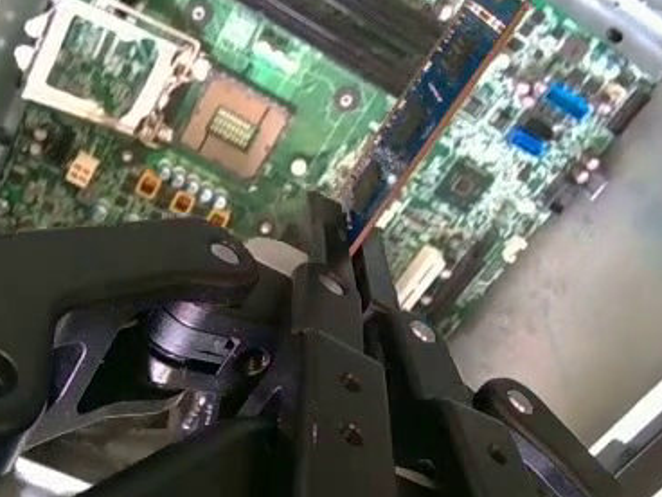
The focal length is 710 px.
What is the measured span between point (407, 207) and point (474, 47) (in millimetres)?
221

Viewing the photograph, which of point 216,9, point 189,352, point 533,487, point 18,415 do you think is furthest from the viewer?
point 216,9

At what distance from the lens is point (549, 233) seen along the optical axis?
36.0 cm

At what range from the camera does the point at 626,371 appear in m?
0.275

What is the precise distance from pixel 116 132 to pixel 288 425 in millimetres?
274

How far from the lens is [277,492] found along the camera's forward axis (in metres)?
0.074

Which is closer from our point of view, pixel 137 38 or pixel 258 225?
pixel 137 38

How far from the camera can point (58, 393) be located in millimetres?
90

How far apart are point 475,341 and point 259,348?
27.8 centimetres

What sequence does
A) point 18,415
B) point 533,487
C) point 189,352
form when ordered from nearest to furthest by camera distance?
point 18,415 → point 533,487 → point 189,352

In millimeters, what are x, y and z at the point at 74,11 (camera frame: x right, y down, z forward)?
(-102, -94, 282)

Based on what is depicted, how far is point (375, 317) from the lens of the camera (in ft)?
0.432

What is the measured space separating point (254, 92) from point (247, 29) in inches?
1.07

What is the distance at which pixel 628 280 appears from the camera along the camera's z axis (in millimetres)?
297

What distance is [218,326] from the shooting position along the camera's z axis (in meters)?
0.110

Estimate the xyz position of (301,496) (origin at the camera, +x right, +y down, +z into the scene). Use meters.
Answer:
(-0.003, 0.024, 0.069)

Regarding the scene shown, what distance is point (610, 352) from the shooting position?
28.7cm

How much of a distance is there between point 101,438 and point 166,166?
13.2 centimetres

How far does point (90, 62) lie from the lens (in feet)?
1.028

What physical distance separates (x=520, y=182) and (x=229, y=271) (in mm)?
265

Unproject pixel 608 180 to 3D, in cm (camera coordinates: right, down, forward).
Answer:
(13.0, -3.1, 33.8)

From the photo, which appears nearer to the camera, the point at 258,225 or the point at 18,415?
the point at 18,415

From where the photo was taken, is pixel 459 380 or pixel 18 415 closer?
pixel 18 415
